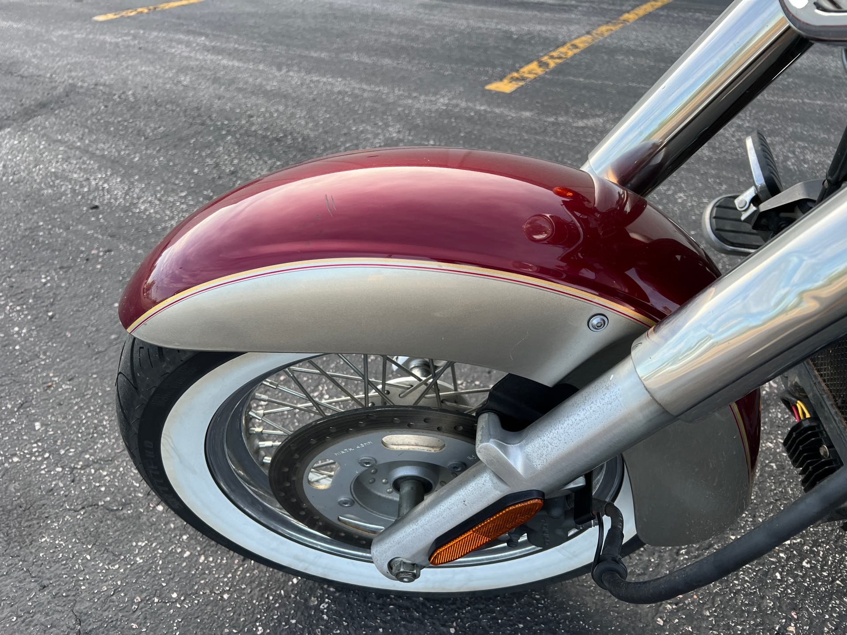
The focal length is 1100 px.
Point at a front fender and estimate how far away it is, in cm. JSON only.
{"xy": [455, 289], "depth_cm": 117.9}
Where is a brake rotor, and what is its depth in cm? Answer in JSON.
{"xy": [368, 465], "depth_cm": 148.2}
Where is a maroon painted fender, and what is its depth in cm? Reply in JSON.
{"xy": [440, 229], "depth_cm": 119.4}
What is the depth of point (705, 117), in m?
1.406
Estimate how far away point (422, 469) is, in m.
1.479
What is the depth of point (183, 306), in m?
1.221
